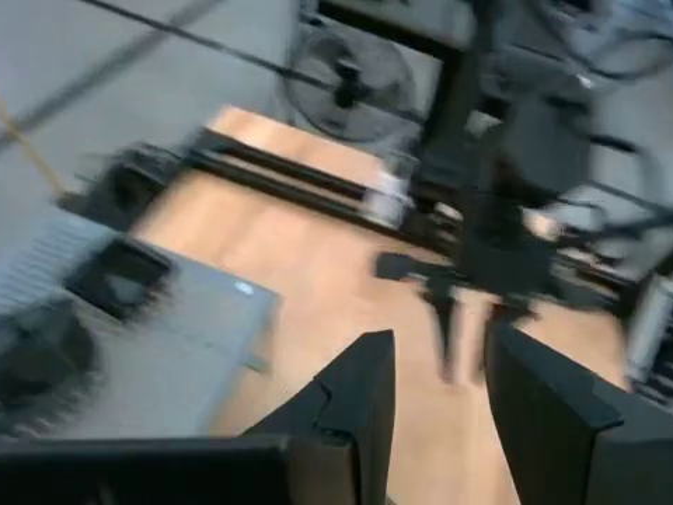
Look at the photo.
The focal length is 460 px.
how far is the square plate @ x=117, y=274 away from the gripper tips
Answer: 0.362 metres
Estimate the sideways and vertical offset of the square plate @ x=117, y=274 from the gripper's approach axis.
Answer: left by 0.242 metres / down by 0.088 metres
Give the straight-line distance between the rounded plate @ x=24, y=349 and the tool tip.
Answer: 0.339 metres
